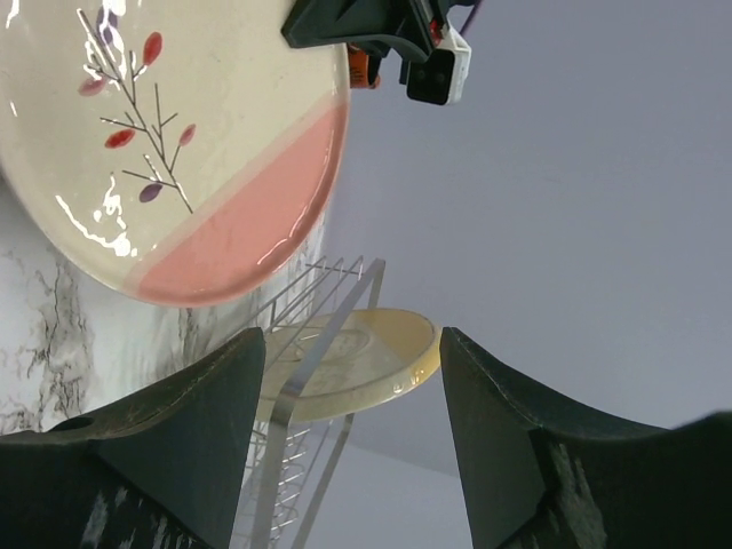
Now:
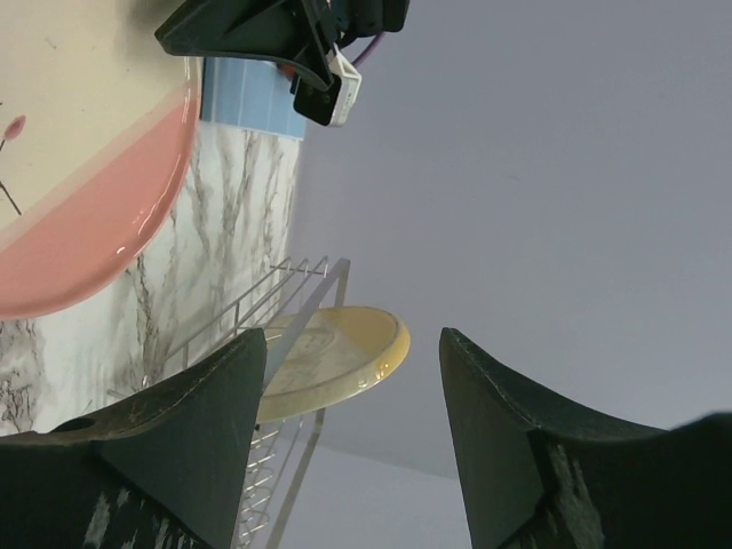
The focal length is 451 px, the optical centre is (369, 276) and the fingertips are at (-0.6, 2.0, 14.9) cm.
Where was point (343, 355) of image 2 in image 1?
[378, 359]
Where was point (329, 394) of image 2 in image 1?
[364, 397]
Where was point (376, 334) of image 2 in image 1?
[413, 339]
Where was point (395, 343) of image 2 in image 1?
[430, 349]
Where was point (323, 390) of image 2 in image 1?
[357, 394]
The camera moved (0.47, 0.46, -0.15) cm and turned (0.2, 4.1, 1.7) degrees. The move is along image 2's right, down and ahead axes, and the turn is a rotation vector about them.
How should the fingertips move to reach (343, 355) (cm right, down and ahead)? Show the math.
In image 1: (378, 359)
Lens distortion: small
Without the rotation = (378, 359) rotated by (-0.2, -4.1, -1.7) degrees = (348, 361)
Disparity in y = 361 - 355 = 6 px, too small to triangulate
Depth ≈ 37.4 cm
Right of the camera = (x - centre x) × depth / focal length = (343 - 369) × 37.4 / 451 = -2.2 cm
Down from the camera = (y - centre y) × depth / focal length = (355 - 276) × 37.4 / 451 = 6.6 cm
From the fingertips = (right, down, depth) - fingertips = (-2.2, 6.6, 37.4) - (-0.6, 2.0, 14.9) = (-1.6, 4.6, 22.5) cm
Between the fingers? no
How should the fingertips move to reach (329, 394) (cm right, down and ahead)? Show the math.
In image 1: (364, 397)
Lens distortion: small
Without the rotation = (364, 397) rotated by (-0.2, -4.1, -1.7) degrees = (335, 400)
Disparity in x = 335 - 329 = 6 px, too small to triangulate
Depth ≈ 32.8 cm
Right of the camera = (x - centre x) × depth / focal length = (329 - 369) × 32.8 / 451 = -2.9 cm
Down from the camera = (y - centre y) × depth / focal length = (394 - 276) × 32.8 / 451 = 8.6 cm
From the fingertips = (right, down, depth) - fingertips = (-2.9, 8.6, 32.8) - (-0.6, 2.0, 14.9) = (-2.3, 6.6, 17.9) cm
Between the fingers? no
